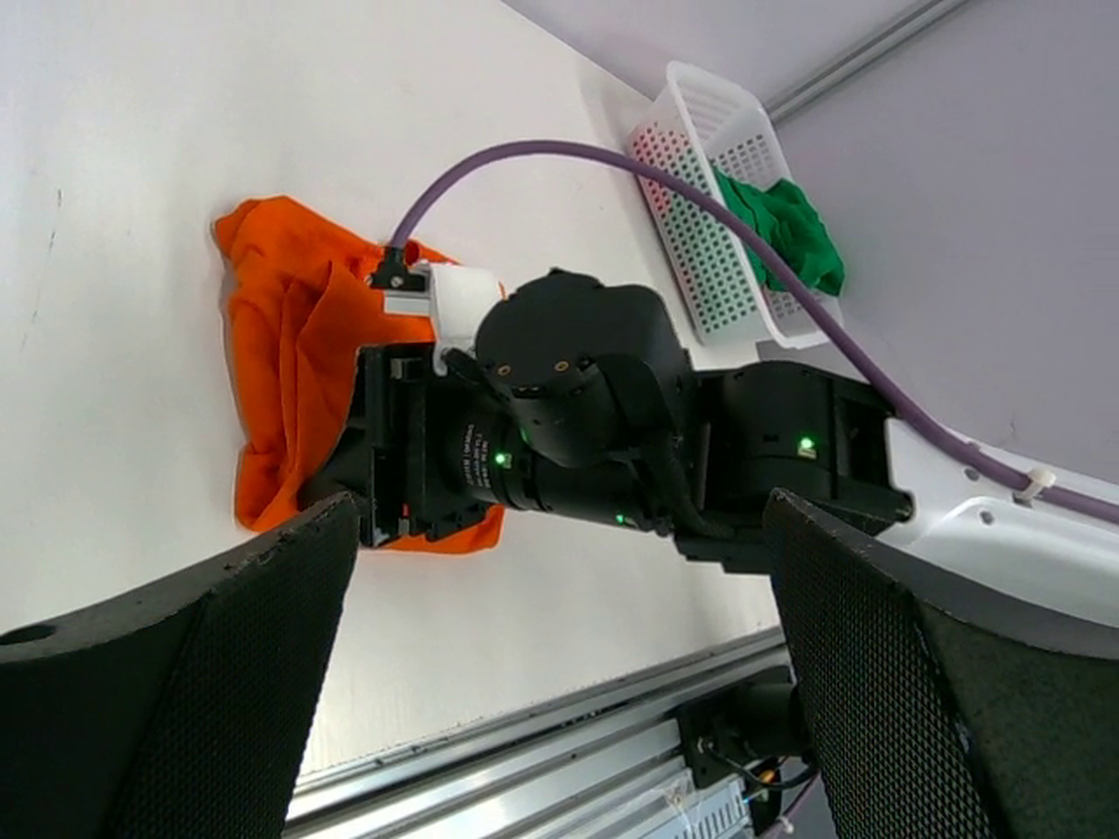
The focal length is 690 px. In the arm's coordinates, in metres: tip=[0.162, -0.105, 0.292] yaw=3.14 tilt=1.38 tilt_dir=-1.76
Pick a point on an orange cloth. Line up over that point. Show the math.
Orange cloth: at (305, 310)
Where the gripper would land: (165, 632)
Error right in the image ≈ 0.032 m
Error up in the image ≈ 0.193 m
Image right, in the arm's axes = (cos(yaw), sin(yaw)) = (cos(3.14), sin(3.14)) = (-1.000, 0.002)
Image up, in the arm's axes = (-sin(yaw), cos(yaw)) = (-0.002, -1.000)
Move = error right × image right + error up × image up = 0.032 × (-1.000, 0.002) + 0.193 × (-0.002, -1.000) = (-0.032, -0.193) m
Target = tip + move = (0.162, -0.105) + (-0.032, -0.193) = (0.130, -0.298) m
Length of the move = √((-0.032)² + (-0.193)²) = 0.196 m
Lined up before the move (within 0.02 m)? 0.196 ≥ 0.02, so no
